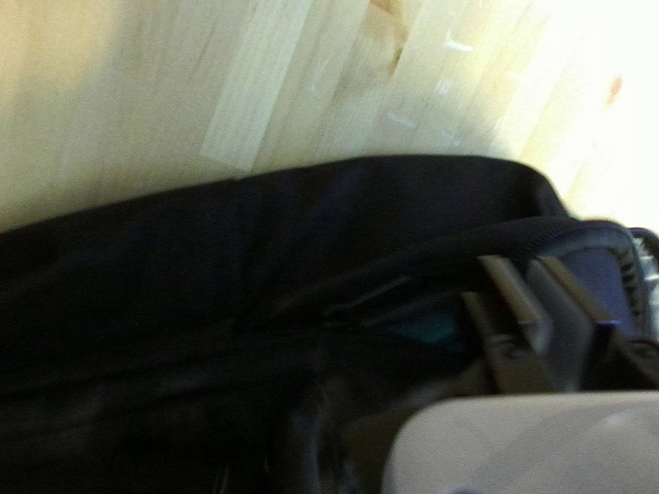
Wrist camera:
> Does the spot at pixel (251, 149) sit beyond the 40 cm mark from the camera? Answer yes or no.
no
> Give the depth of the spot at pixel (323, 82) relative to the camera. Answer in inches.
Close to 9.8 in.
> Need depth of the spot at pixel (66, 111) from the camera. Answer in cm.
Close to 20.7 cm.
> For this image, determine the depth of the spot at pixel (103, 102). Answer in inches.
Roughly 8.3 in from the viewpoint.
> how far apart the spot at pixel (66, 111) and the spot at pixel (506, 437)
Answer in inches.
That's roughly 8.4 in.
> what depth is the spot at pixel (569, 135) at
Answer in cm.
Somewhere near 33.1 cm.
